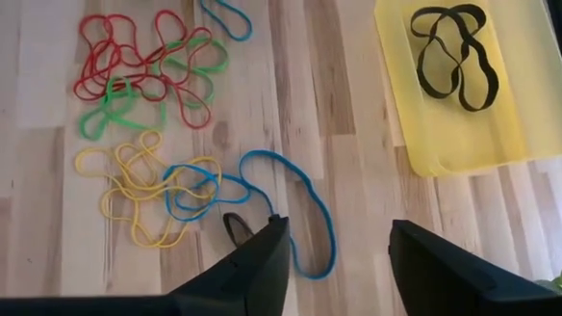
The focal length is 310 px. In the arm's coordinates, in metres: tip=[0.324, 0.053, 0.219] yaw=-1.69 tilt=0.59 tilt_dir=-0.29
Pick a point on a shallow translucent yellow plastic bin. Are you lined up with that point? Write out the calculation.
Shallow translucent yellow plastic bin: at (529, 128)
Going straight down, the gripper lands at: (300, 239)
Gap right in the picture ≈ 0.285 m
Gap up in the picture ≈ 0.137 m
Picture right, in the arm's axes = (cos(yaw), sin(yaw)) = (cos(-1.69), sin(-1.69)) = (-0.119, -0.993)
Picture up, in the arm's axes = (-sin(yaw), cos(yaw)) = (0.993, -0.119)
Move = gap right · picture right + gap up · picture up = 0.285 · (-0.119, -0.993) + 0.137 · (0.993, -0.119) = (0.102, -0.299) m
Target = tip + move = (0.324, 0.053) + (0.102, -0.299) = (0.426, -0.246) m
Length of the move = √(0.102² + (-0.299)²) = 0.316 m
Lined up (within 0.02 m)? 0.316 ≥ 0.02, so no
